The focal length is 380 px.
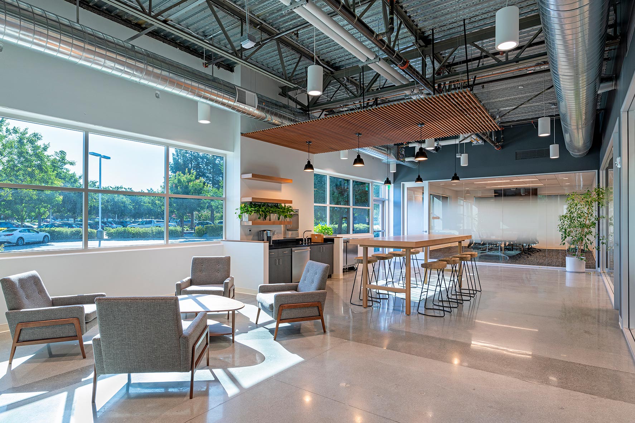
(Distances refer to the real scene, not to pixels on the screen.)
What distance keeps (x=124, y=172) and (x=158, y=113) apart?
1198mm

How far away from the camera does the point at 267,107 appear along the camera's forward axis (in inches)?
277

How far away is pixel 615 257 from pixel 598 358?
7.24 feet

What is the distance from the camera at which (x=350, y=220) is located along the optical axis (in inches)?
495

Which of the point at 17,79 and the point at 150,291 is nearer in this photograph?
the point at 17,79

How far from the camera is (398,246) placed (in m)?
5.66

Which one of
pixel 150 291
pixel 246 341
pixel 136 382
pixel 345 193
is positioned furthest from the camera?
pixel 345 193

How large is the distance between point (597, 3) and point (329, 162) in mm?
8654

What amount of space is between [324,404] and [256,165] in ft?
20.1

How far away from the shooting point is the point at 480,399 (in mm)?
2969

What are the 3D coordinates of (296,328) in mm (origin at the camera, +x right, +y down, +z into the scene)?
(-269, 1525, 4945)

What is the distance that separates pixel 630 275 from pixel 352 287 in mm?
4475

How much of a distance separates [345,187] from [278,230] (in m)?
4.13

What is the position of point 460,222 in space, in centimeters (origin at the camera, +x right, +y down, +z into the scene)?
(463, 35, 1228)

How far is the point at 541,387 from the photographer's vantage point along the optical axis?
10.5ft

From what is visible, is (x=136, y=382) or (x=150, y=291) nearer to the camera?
(x=136, y=382)

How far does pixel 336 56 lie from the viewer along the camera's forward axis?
6.71 metres

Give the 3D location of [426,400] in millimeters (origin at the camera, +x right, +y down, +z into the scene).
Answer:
(856, 1480, 2963)

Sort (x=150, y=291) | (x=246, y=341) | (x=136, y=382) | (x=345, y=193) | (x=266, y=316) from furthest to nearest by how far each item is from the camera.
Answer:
(x=345, y=193), (x=150, y=291), (x=266, y=316), (x=246, y=341), (x=136, y=382)

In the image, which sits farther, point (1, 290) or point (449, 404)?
point (1, 290)

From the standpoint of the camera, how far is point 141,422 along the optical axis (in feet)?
8.70

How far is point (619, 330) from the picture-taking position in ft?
15.8

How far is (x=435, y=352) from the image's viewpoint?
13.2 feet
